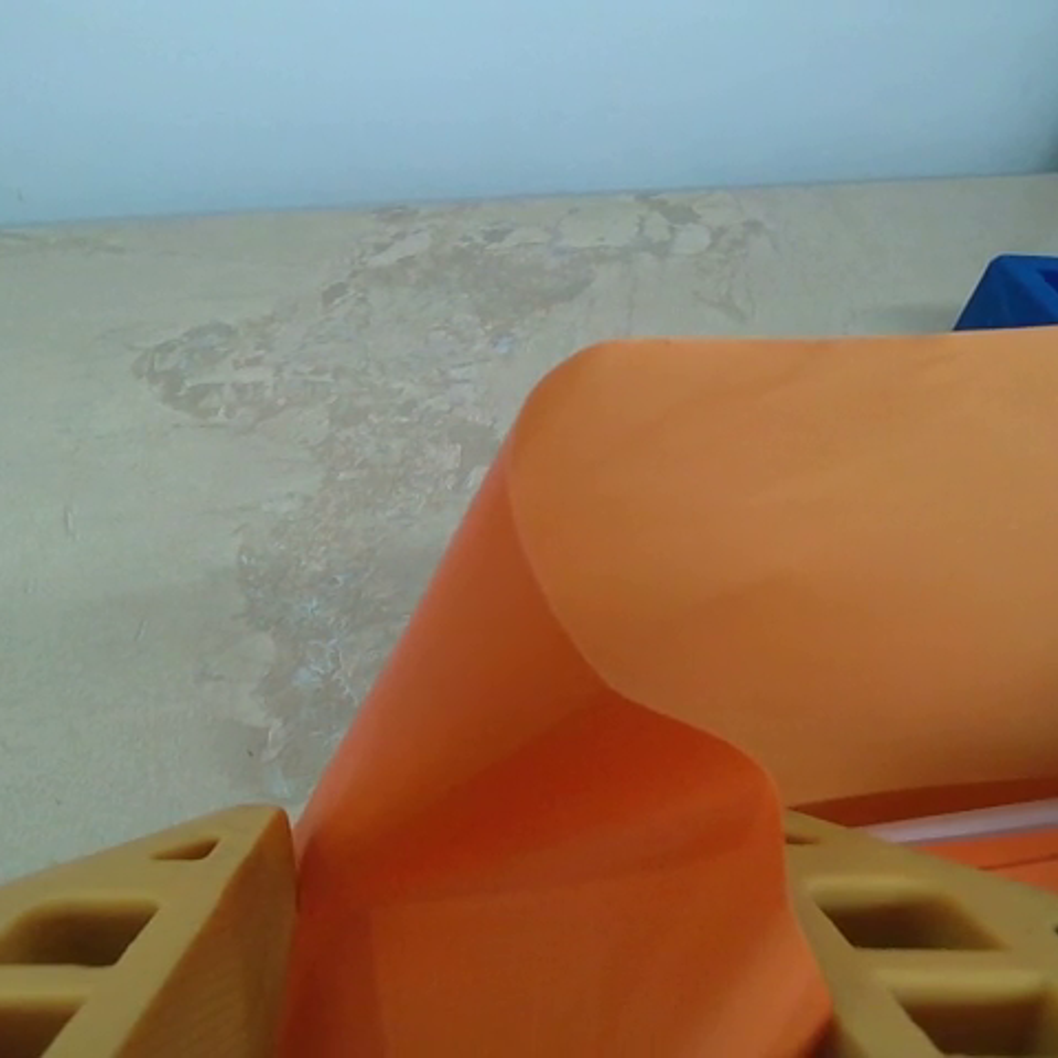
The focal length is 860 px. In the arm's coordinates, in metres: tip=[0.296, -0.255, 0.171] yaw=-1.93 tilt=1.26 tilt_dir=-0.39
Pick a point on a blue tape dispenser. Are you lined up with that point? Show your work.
Blue tape dispenser: at (1043, 292)
Spot straight below the gripper: (479, 836)
Gap right in the picture ~ 0.253 m
Gap up in the picture ~ 0.296 m
Picture right, in the arm's axes = (cos(yaw), sin(yaw)) = (cos(-1.93), sin(-1.93)) = (-0.352, -0.936)
Picture up, in the arm's axes = (-sin(yaw), cos(yaw)) = (0.936, -0.352)
Move = gap right * picture right + gap up * picture up = 0.253 * (-0.352, -0.936) + 0.296 * (0.936, -0.352) = (0.188, -0.341) m
Target = tip + move = (0.296, -0.255) + (0.188, -0.341) = (0.484, -0.596) m
Length of the move = sqrt(0.188**2 + (-0.341)**2) = 0.389 m
Lined up (within 0.02 m)? 0.389 >= 0.02, so no
